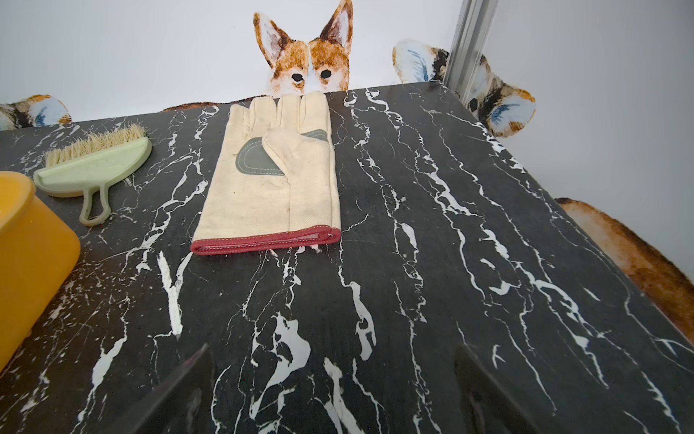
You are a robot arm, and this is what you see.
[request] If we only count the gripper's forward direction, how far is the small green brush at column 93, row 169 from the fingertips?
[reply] 21.2 centimeters
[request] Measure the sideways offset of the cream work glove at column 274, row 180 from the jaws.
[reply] 6.7 centimeters left
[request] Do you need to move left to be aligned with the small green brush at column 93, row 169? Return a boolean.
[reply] true
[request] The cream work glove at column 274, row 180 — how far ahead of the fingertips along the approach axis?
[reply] 18.2 centimeters
